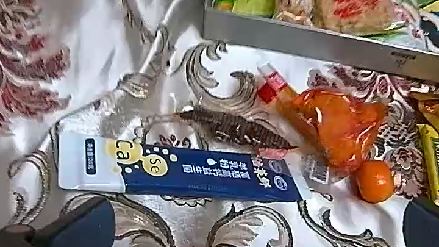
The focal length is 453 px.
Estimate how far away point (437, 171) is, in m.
0.349
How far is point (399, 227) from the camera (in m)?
0.314
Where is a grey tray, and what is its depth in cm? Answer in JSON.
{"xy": [378, 53], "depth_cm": 39.9}
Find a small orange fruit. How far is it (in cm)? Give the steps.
Position in the image: (374, 181)
Opposite edges: (354, 187), (393, 174)
Size in pixels = √((393 − 354)² + (187 − 174)²) = 41 px
Actual size ≈ 3.1 cm
Distance from the camera = focal length × actual size ÷ size in pixels = 453 × 3.1 ÷ 41 = 34.3 cm
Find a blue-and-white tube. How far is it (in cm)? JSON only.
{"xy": [176, 166], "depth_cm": 28.5}
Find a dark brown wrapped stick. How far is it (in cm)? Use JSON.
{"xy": [237, 129], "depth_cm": 33.9}
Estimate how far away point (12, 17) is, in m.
0.336
